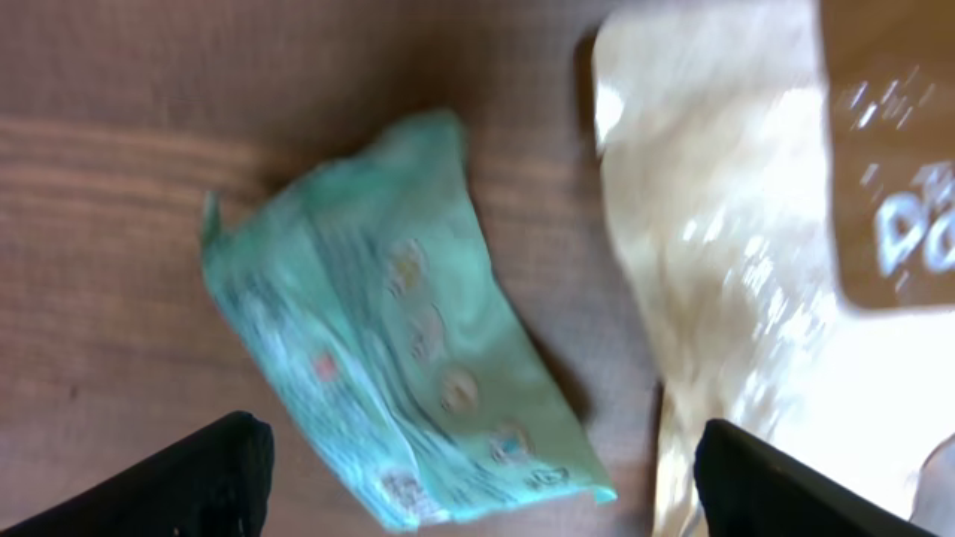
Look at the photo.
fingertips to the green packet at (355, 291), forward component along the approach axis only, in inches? 1 inch from the fingertips.
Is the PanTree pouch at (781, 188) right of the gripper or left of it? Pretty sure it's right.
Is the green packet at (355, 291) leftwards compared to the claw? yes
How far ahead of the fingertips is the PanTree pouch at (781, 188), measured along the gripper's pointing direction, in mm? 25 millimetres from the fingertips.
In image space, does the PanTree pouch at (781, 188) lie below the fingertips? No.
